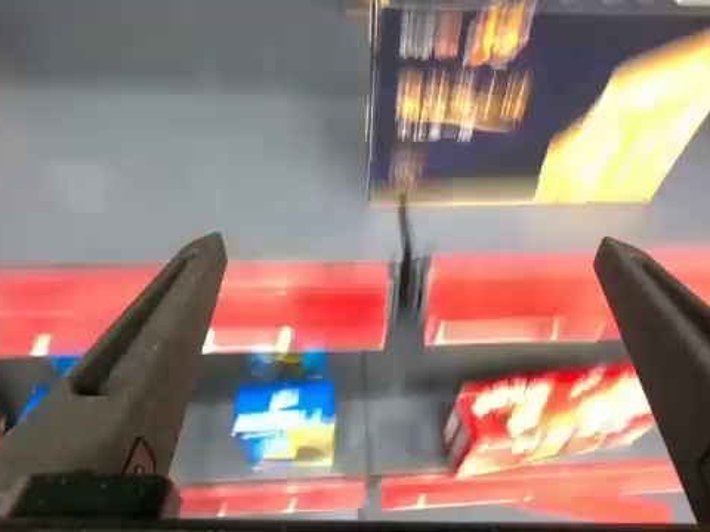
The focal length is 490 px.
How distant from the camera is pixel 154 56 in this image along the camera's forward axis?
1.073 feet

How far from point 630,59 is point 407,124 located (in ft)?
0.311

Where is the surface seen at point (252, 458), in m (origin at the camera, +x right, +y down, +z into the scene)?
(-0.113, 0.212, 0.538)

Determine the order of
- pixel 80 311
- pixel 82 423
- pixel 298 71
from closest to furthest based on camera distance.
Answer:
pixel 82 423
pixel 80 311
pixel 298 71

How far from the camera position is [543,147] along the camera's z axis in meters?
0.225

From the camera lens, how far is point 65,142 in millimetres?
284

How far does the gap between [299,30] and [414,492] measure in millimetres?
511

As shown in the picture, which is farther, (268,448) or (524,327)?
(268,448)

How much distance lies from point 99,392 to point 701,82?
0.246 metres

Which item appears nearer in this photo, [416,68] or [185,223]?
[416,68]

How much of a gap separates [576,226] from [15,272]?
0.272 meters

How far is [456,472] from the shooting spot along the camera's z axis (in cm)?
56.1

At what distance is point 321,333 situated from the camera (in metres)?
0.243

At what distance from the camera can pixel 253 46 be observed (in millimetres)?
329

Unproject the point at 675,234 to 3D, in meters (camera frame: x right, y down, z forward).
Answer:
(0.165, -0.016, 0.241)

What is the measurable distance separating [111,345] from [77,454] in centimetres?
2.3

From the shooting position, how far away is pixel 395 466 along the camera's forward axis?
23.03 inches

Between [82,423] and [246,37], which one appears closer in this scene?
[82,423]

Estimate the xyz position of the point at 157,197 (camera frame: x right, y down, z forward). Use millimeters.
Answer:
(-104, -36, 259)

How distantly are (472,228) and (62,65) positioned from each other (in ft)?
0.937

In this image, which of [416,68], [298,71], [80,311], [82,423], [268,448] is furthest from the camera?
[268,448]

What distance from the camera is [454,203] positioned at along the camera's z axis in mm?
251

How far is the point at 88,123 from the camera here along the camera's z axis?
0.963ft
